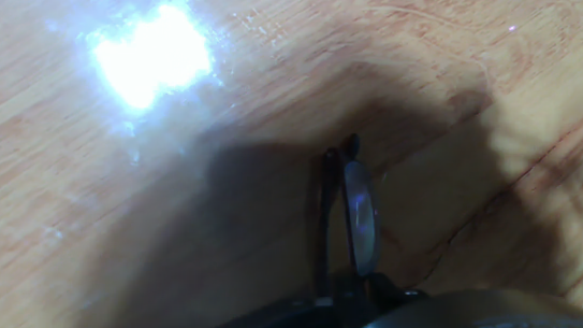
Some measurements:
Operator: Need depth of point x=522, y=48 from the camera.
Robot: About 228 mm.
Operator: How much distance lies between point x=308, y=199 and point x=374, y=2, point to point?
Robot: About 90 mm.
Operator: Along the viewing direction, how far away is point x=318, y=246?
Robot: About 221 mm.
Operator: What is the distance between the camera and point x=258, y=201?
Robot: About 213 mm.
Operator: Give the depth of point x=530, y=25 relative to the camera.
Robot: About 228 mm.
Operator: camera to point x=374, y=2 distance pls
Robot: About 212 mm.
